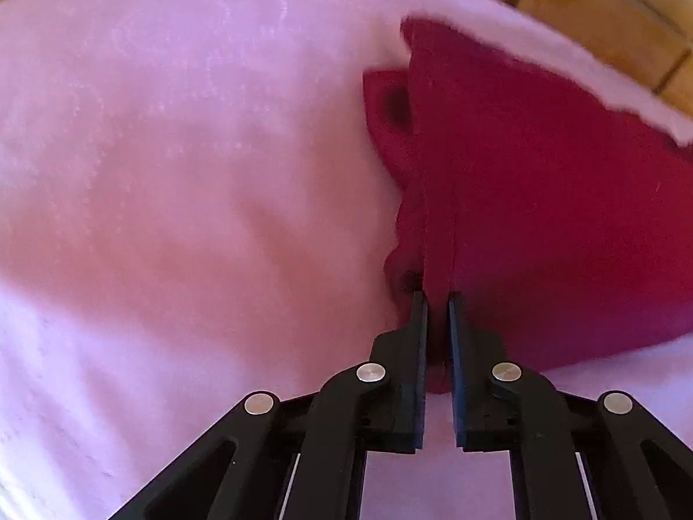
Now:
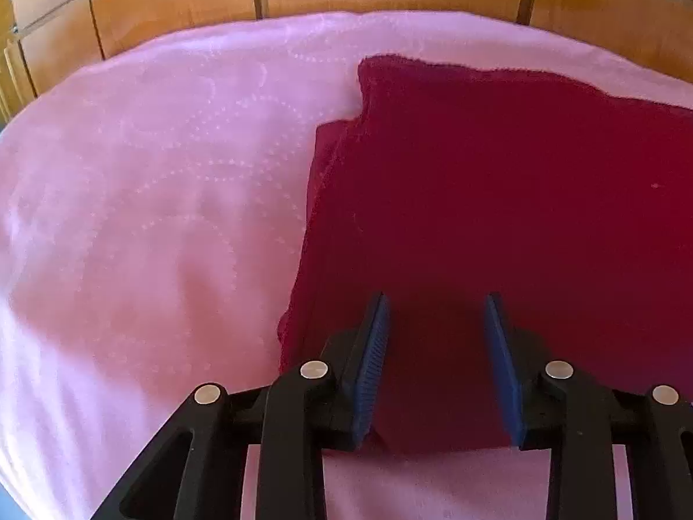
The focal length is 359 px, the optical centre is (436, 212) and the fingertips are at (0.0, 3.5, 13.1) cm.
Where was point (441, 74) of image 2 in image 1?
[485, 53]
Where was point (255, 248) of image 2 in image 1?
[325, 182]
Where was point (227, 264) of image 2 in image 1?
[292, 197]
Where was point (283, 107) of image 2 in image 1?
[312, 43]
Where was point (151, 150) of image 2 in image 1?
[161, 69]
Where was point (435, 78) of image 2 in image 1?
[482, 56]
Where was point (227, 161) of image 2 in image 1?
[264, 90]
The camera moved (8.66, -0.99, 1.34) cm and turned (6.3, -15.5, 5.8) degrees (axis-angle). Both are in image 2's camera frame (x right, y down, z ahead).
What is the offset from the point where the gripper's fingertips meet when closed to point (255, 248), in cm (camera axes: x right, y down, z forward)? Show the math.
Match in image 1: (325, 182)
Lens distortion: too large to triangulate
Depth: about 17.2 cm
Right of the camera: about -9.5 cm
Down from the camera: about 1.9 cm
Offset = (right, down, depth) - fingertips = (-9.5, 1.9, 17.2) - (0.0, 3.5, 13.1) = (-9.5, -1.6, 4.1) cm
Would the fingertips close on that exact spot? no
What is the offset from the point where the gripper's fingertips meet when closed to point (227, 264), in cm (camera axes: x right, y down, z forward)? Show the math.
Match in image 1: (292, 197)
Lens distortion: too large to triangulate
Depth: about 16.2 cm
Right of the camera: about -10.8 cm
Down from the camera: about 2.7 cm
Offset = (right, down, depth) - fingertips = (-10.8, 2.7, 16.2) - (0.0, 3.5, 13.1) = (-10.8, -0.8, 3.1) cm
Would the fingertips close on that exact spot? no
